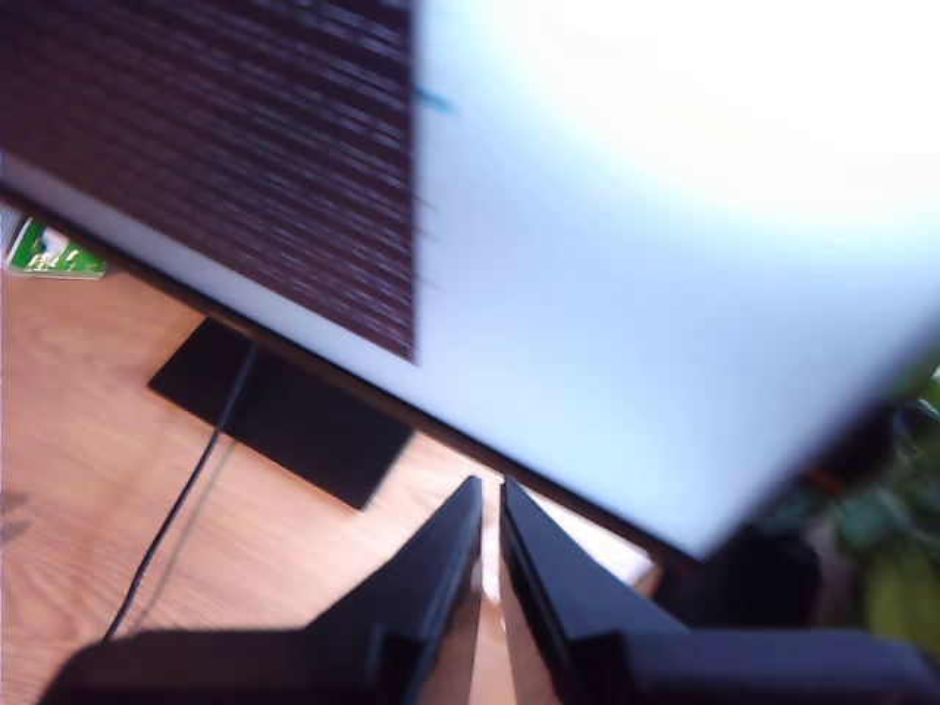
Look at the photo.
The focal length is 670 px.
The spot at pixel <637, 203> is 297mm above the table.
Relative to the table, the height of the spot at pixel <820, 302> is 288mm.
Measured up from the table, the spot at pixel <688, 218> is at 298mm.
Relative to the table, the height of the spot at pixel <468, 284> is 235mm.
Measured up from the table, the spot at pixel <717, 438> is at 212mm.
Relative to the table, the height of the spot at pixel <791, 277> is 292mm.
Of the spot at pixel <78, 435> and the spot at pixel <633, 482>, the spot at pixel <78, 435> is lower.
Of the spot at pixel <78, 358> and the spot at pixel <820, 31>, the spot at pixel <78, 358> is lower.
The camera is 434mm above the table.
